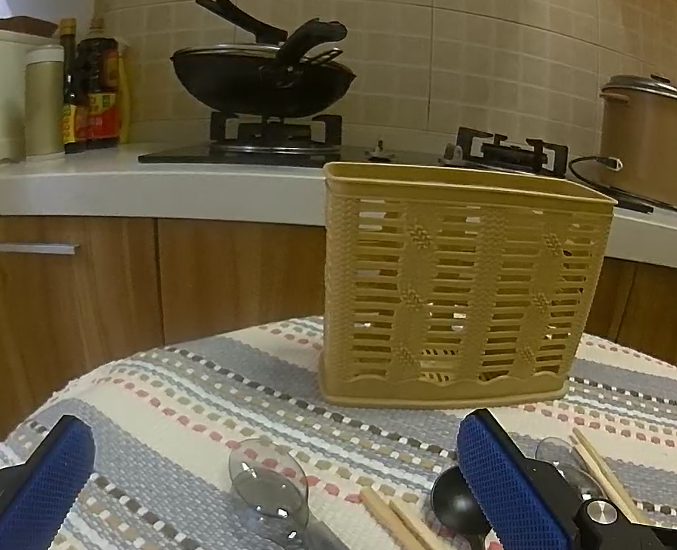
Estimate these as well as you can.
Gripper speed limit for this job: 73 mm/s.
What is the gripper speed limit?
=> 73 mm/s
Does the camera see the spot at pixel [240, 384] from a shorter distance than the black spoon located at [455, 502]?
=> no
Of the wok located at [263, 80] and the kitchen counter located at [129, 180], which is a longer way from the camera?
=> wok
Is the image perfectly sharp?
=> No, it looks somewhat soft and grainy.
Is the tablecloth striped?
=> Yes, the tablecloth has stripes.
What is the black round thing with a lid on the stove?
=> It is a wok.
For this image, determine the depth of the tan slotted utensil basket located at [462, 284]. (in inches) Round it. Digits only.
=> 10
